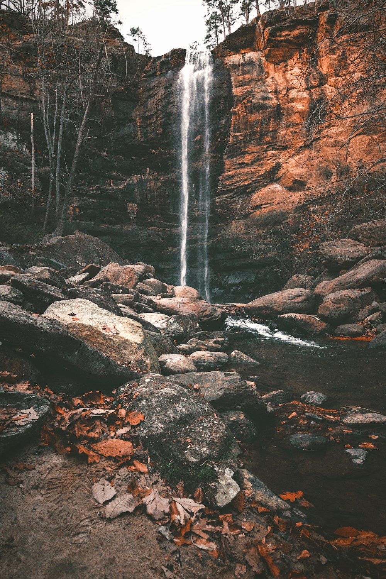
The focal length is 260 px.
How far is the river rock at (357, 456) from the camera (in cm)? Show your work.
Edges: (344, 451), (367, 451)
True span ≈ 26.1 cm
Span in pixels = 367 - 344 = 23 px
Depth = focal length × true span / span in pixels = 260 × 26.1 / 23 = 295.0 cm
